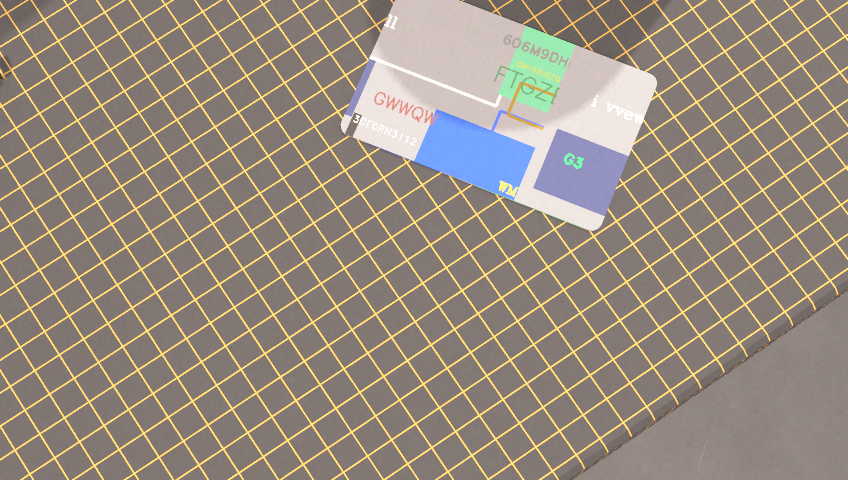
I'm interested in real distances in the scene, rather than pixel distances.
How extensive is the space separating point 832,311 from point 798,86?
650mm

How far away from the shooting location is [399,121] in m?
0.53

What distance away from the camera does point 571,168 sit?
52.4 cm

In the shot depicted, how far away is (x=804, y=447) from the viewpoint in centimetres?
113.2

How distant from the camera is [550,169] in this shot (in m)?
0.52

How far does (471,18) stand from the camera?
535 mm

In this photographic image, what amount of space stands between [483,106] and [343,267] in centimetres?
6.6

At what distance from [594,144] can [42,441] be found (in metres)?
0.19

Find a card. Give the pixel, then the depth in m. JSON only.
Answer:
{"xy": [501, 107], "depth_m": 0.529}

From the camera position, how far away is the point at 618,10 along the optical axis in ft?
1.76

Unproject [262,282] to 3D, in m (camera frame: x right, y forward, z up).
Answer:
(-0.049, 0.517, -0.013)

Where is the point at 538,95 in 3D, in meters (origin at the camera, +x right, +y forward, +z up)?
(0.035, 0.530, 0.045)

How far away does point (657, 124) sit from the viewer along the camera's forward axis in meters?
0.53

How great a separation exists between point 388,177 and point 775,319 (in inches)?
4.91

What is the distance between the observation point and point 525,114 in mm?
528
